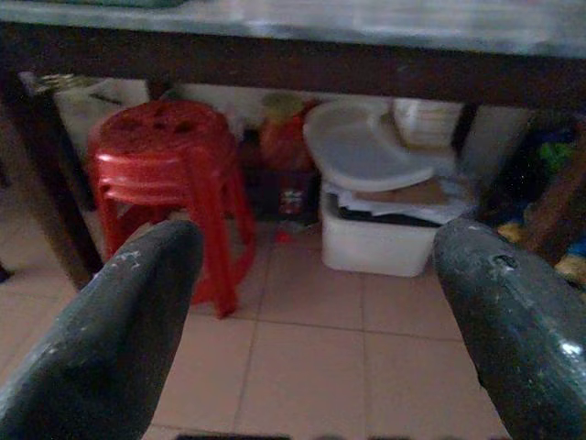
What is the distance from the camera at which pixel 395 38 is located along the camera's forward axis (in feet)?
1.489

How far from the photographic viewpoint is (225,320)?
2.985 ft

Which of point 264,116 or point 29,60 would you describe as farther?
point 264,116

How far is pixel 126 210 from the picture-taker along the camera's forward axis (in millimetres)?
946

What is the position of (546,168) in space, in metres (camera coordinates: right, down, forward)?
(0.721, -0.148, 1.070)

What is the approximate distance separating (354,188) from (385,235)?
139 millimetres

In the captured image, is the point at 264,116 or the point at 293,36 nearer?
the point at 293,36

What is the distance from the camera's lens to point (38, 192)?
68.8cm

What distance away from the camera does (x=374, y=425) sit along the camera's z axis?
0.760m

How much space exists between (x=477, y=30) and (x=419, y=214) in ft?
1.563

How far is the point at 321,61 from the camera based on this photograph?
1.605 feet

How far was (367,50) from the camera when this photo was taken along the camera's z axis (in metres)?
0.476

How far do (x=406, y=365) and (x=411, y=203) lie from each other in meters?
0.377

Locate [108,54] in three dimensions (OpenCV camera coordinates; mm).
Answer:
(-259, -227, 509)

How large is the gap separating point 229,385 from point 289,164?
0.608 m

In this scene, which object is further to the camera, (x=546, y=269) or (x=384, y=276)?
(x=384, y=276)

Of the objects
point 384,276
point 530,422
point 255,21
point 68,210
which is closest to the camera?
point 530,422

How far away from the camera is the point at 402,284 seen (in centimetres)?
101.5

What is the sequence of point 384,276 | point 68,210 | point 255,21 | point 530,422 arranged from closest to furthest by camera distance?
1. point 530,422
2. point 255,21
3. point 68,210
4. point 384,276

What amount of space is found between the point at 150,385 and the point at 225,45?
19.41 inches

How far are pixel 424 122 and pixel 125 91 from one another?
875mm

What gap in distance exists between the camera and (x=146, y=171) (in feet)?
2.181

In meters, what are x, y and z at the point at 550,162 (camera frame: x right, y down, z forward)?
(0.720, -0.161, 1.049)
